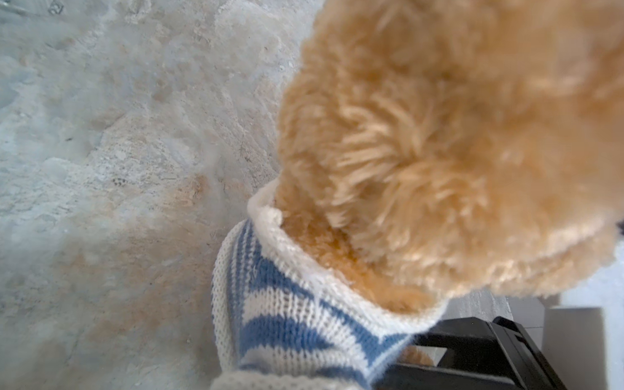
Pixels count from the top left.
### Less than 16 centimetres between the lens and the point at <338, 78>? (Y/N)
Y

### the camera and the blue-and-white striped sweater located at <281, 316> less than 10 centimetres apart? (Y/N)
Y

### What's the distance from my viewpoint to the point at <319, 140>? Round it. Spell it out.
seven centimetres

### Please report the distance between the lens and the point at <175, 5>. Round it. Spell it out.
twenty-two centimetres

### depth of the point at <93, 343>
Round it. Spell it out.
eleven centimetres

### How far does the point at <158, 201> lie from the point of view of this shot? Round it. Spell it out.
sixteen centimetres

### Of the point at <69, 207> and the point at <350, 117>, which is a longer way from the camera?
the point at <69, 207>

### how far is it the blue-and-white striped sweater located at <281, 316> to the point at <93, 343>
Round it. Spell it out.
ten centimetres

